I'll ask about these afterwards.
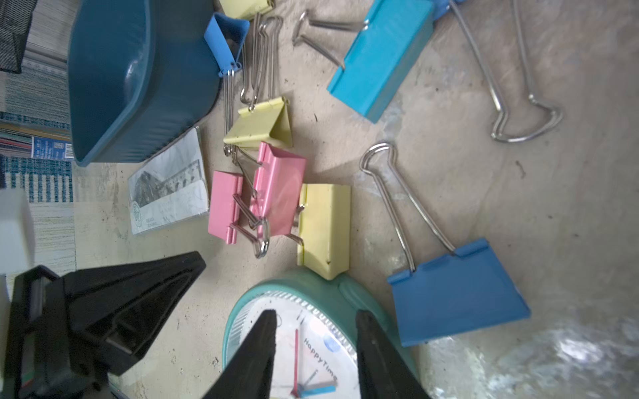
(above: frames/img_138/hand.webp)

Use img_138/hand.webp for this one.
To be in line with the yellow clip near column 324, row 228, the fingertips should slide 0.004m right.
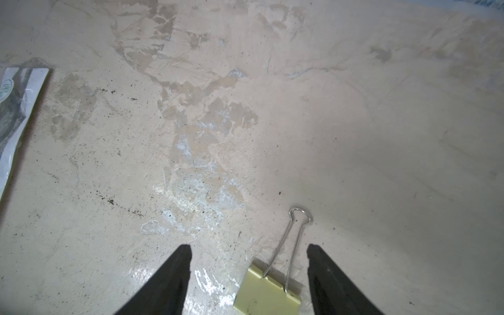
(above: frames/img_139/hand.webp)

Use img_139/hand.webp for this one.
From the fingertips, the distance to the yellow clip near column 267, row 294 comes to 0.098m.
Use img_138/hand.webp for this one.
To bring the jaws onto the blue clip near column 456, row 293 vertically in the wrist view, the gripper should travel 0.007m up.
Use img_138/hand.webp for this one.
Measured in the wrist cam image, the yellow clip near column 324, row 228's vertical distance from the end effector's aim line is 0.014m up.
